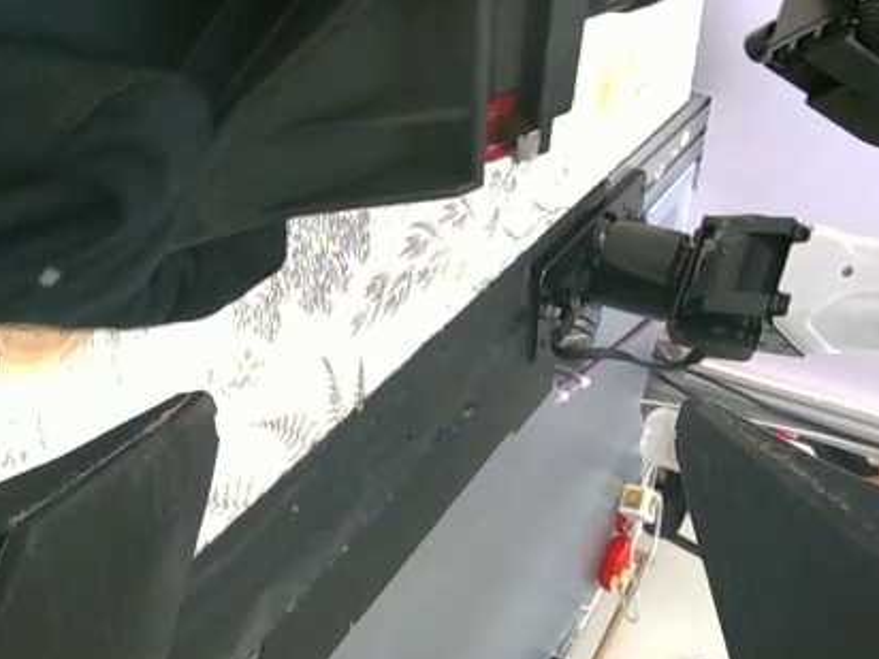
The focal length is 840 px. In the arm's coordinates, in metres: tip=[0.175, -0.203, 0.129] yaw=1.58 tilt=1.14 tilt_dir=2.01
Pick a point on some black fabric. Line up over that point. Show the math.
Black fabric: pixel (3, 133)
Going straight down, the gripper lands at: (15, 285)
Offset right in the image ≈ -0.012 m
Offset up in the image ≈ 0.043 m
Image right, in the arm's axes = (cos(yaw), sin(yaw)) = (cos(1.58), sin(1.58)) = (-0.009, 1.000)
Image up, in the arm's axes = (-sin(yaw), cos(yaw)) = (-1.000, -0.009)
Move = offset right × image right + offset up × image up = -0.012 × (-0.009, 1.000) + 0.043 × (-1.000, -0.009) = (-0.043, -0.012) m
New position = tip + move = (0.175, -0.203) + (-0.043, -0.012) = (0.132, -0.215) m
Distance to move = √((-0.043)² + (-0.012)²) = 0.045 m
Already lined up (within 0.02 m)? 0.045 ≥ 0.02, so no
